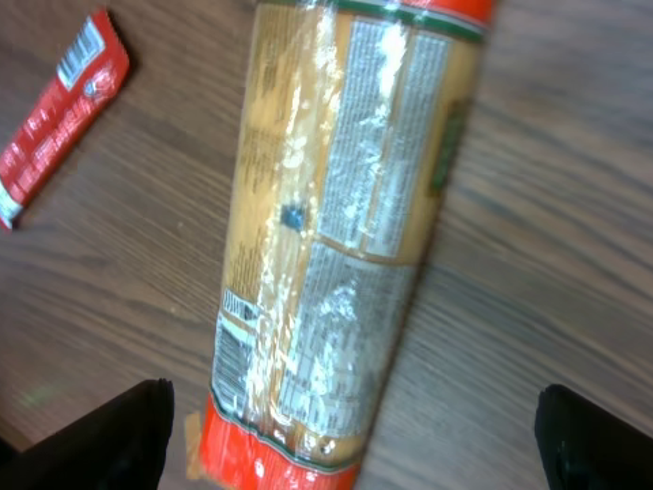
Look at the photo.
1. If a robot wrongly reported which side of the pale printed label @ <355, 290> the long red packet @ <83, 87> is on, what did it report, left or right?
right
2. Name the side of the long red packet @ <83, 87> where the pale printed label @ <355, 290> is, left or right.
right
